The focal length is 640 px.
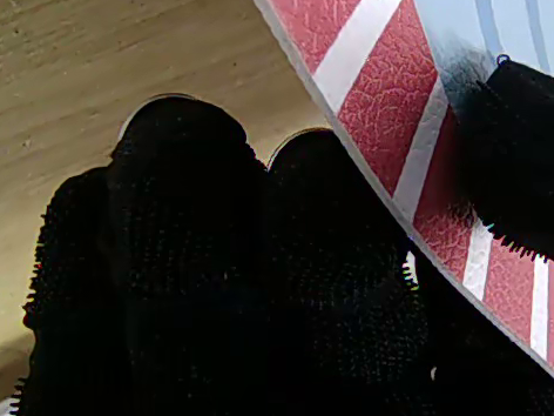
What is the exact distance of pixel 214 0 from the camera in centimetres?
12.9

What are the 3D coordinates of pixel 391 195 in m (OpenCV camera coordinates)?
(0.016, -0.002, 0.088)

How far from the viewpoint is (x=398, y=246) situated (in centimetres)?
9.1

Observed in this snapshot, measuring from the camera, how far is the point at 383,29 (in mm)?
87

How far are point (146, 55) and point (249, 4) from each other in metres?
0.023

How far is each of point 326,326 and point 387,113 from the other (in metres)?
0.030

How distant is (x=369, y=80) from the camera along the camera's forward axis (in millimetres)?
85

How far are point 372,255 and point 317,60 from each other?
0.028m

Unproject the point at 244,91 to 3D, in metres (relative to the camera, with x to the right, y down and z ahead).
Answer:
(-0.007, -0.029, 0.162)

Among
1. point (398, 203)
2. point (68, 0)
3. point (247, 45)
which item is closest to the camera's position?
point (398, 203)

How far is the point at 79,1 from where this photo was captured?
0.383ft

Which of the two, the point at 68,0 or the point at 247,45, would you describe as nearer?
the point at 68,0

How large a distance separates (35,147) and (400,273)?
9.2 centimetres

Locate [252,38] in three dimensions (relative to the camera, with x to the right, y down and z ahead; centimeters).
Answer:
(-0.5, -3.7, 14.5)

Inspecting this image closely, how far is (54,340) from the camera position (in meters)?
0.099

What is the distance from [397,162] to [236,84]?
77 mm

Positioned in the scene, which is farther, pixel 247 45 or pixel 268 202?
pixel 247 45

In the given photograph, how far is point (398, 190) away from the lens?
0.090 meters

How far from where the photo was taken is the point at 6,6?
0.112 m

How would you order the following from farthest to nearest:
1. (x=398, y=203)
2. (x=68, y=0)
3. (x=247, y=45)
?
(x=247, y=45) > (x=68, y=0) > (x=398, y=203)

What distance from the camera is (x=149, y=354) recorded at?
0.288 feet

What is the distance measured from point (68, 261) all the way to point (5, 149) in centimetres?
5.2

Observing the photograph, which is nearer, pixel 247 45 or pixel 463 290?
pixel 463 290
